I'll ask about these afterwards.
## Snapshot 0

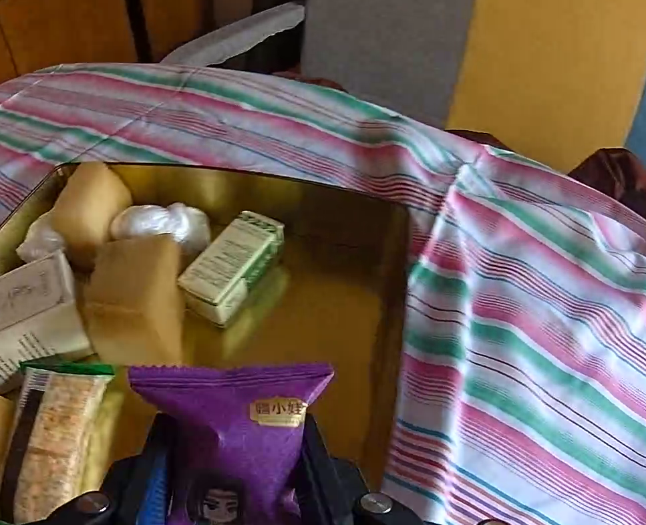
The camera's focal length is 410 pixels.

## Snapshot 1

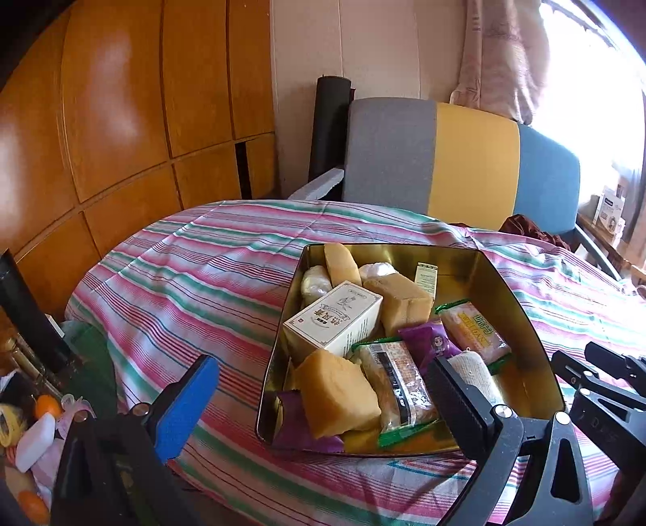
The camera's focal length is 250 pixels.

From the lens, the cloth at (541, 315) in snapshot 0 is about 26.7 cm away.
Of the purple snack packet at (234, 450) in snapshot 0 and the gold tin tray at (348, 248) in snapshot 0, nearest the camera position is the purple snack packet.
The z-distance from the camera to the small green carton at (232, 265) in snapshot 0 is 23.6 cm.
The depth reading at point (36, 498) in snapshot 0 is 13.1 cm.
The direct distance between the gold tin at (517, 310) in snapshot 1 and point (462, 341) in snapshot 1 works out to 8.5 cm.
